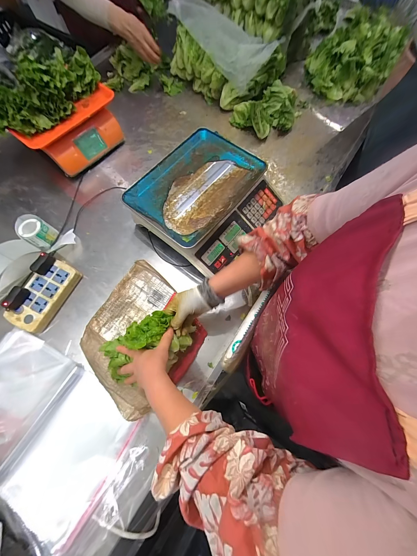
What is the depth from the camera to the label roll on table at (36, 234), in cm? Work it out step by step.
Edge pixels: (16, 220), (54, 241)
Actual span across the view ≈ 12.3 cm
Span in the image = √((54 − 16)² + (241 − 220)²) = 43 px
Focal length ≈ 210 px
Depth = focal length × actual span ÷ span in the image = 210 × 12.3 ÷ 43 = 60.1 cm
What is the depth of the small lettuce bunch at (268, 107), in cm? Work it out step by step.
Edge pixels: (234, 127), (294, 90)
Actual span across the view ≈ 24.6 cm
Span in the image = √((294 − 234)² + (127 − 90)²) = 70 px
Depth = focal length × actual span ÷ span in the image = 210 × 24.6 ÷ 70 = 73.8 cm
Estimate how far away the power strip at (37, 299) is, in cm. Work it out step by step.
Edge pixels: (64, 261), (14, 326)
Actual span across the view ≈ 21.2 cm
Span in the image = √((64 − 14)² + (326 − 261)²) = 82 px
Depth = focal length × actual span ÷ span in the image = 210 × 21.2 ÷ 82 = 54.3 cm
